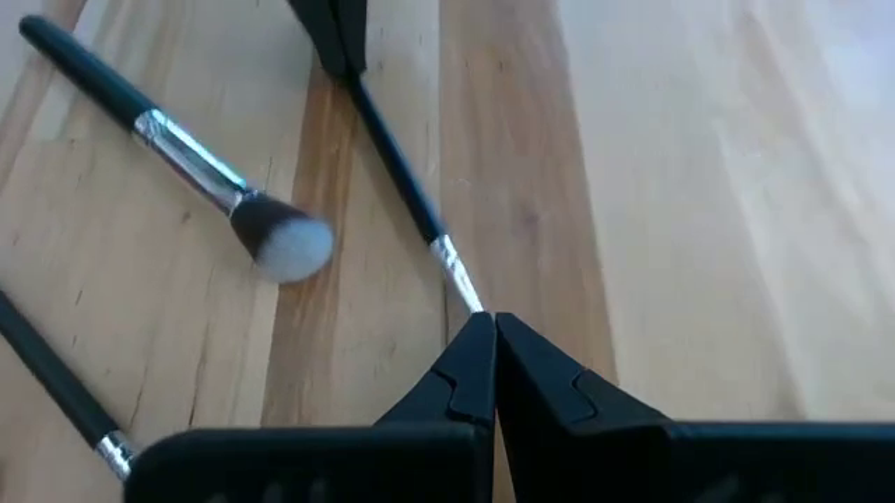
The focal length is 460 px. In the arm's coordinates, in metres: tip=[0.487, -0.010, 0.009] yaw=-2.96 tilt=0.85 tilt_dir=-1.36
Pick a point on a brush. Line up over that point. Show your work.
Brush: at (284, 236)
Spot straight below the gripper: (498, 342)
Gap right in the image ≈ -0.054 m
Gap up in the image ≈ 0.022 m
Image right, in the arm's axes = (cos(yaw), sin(yaw)) = (cos(-2.96), sin(-2.96)) = (-0.984, -0.181)
Image up, in the arm's axes = (-sin(yaw), cos(yaw)) = (0.181, -0.984)
Move = gap right × image right + gap up × image up = -0.054 × (-0.984, -0.181) + 0.022 × (0.181, -0.984) = (0.057, -0.012) m
Goal = tip + move = (0.487, -0.010) + (0.057, -0.012) = (0.544, -0.022) m
Length of the move = √(0.057² + (-0.012)²) = 0.058 m
Lined up before moving (within 0.02 m)? 0.058 ≥ 0.02, so no
